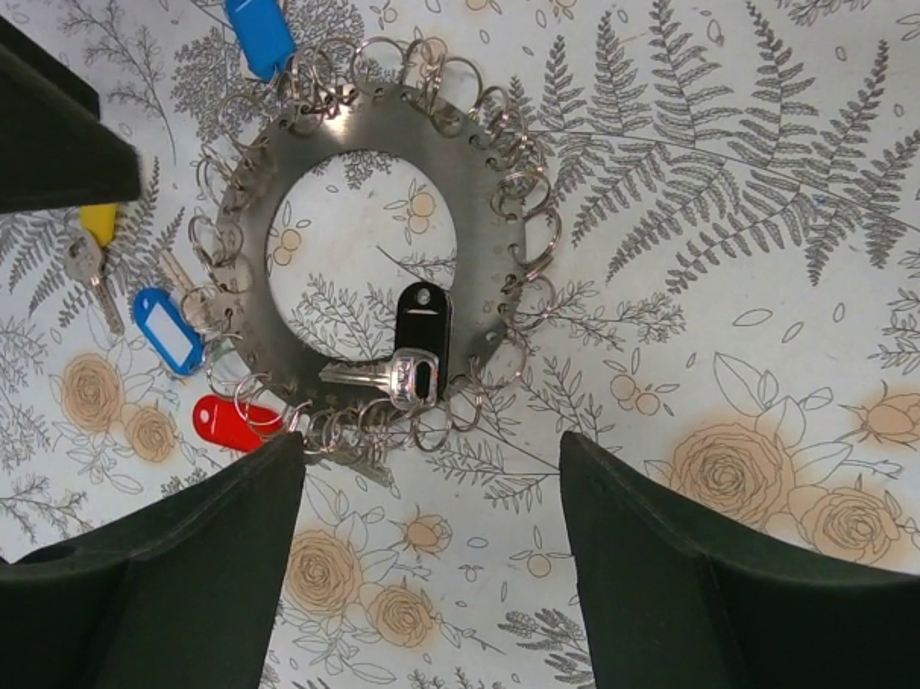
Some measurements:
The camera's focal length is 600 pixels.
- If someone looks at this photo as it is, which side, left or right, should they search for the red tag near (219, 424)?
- Left.
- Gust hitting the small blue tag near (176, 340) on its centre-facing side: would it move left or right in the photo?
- Left.
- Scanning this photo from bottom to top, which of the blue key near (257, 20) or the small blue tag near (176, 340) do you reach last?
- The blue key.
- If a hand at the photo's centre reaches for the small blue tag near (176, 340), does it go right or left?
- Left.
